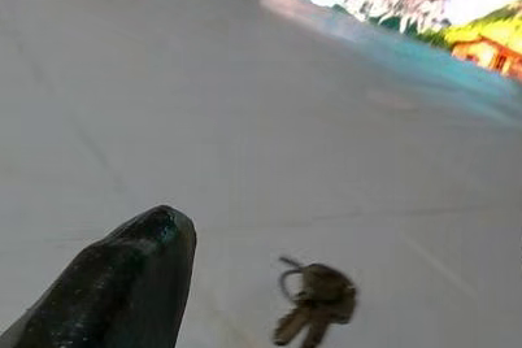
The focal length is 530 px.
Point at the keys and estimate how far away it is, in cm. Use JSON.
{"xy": [313, 303], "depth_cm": 19.5}
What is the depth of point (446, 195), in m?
0.322
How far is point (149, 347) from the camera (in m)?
0.078
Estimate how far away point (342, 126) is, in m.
0.371
